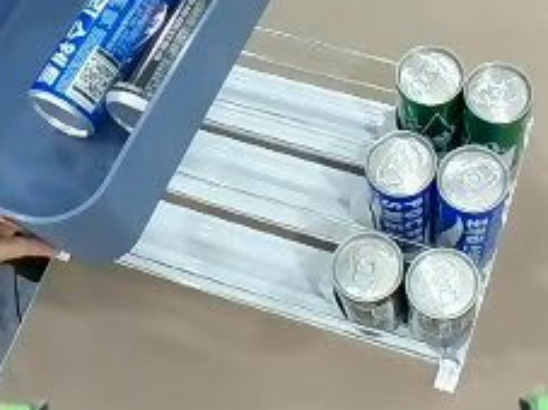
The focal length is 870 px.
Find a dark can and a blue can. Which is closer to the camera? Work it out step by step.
Dark can: at (426, 71), depth ≈ 64.7 cm
Blue can: at (117, 22), depth ≈ 56.0 cm
Comparison: 56.0 < 64.7
Answer: blue can
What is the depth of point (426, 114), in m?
0.642
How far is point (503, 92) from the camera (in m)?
0.629
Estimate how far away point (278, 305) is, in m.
0.723
